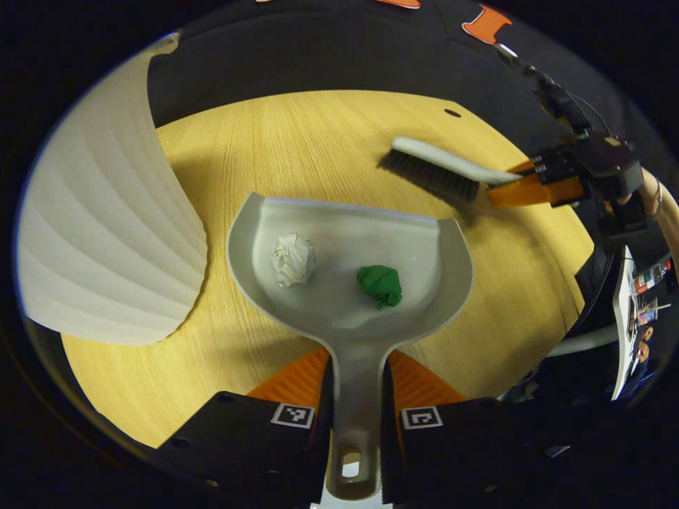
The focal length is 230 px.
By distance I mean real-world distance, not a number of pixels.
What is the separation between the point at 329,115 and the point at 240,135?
17.7 cm

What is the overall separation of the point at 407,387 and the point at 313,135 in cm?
38.2

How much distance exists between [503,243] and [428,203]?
0.128m

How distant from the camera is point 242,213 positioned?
158 millimetres

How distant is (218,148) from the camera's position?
0.290m

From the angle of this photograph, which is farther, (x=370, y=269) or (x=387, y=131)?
(x=387, y=131)

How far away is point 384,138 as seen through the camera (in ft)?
1.106

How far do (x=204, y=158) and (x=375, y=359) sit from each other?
1.207 ft

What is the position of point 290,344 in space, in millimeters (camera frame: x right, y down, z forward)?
(-42, 85, 173)

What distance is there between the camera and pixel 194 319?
171 millimetres

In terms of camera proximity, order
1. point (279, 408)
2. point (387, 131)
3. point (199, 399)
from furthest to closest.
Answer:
point (387, 131), point (199, 399), point (279, 408)

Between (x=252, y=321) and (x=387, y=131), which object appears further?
(x=387, y=131)

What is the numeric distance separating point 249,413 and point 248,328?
126 millimetres

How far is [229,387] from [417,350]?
173 millimetres

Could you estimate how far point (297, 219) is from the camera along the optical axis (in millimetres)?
194

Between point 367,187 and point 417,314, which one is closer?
point 417,314

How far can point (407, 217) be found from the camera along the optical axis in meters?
0.197

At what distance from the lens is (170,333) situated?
6.09 inches

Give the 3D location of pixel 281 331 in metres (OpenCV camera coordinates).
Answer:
(-0.050, 0.074, 0.177)

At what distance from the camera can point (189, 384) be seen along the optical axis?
0.461 feet

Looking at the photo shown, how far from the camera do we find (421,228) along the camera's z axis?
201mm

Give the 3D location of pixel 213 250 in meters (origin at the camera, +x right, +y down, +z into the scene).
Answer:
(-0.130, -0.005, 0.207)

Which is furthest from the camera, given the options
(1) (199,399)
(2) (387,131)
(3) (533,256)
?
(2) (387,131)
